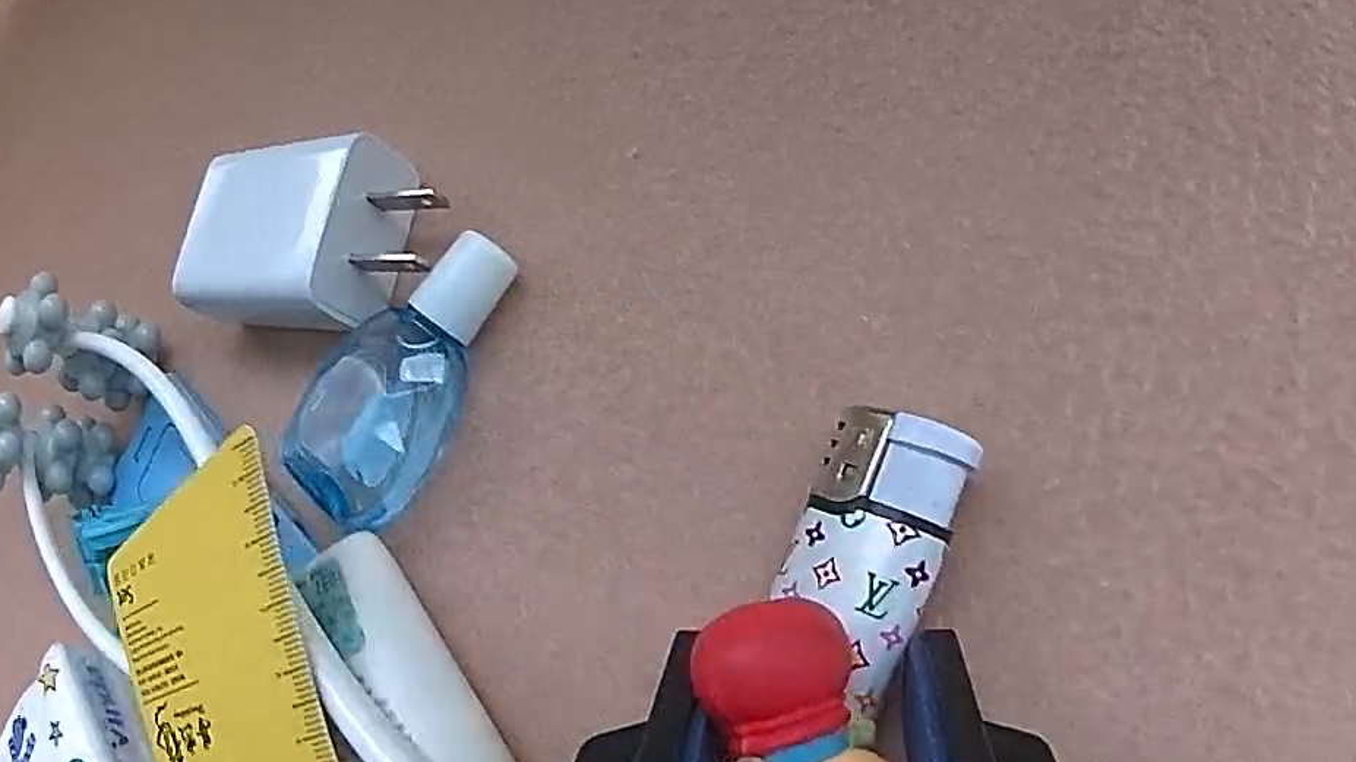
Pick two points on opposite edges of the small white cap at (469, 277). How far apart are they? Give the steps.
Actual size ≈ 1.8 cm
Edge pixels: (436, 325), (495, 242)
Size in pixels = √((495 − 436)² + (325 − 242)²) = 102 px
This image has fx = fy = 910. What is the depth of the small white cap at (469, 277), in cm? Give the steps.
Depth = focal length × actual size ÷ size in pixels = 910 × 1.8 ÷ 102 = 16.1 cm
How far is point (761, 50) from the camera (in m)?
0.159
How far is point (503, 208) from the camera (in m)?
0.163
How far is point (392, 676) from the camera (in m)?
0.125
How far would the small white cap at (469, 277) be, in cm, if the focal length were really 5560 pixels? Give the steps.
Depth = focal length × actual size ÷ size in pixels = 5560 × 1.8 ÷ 102 = 98.1 cm
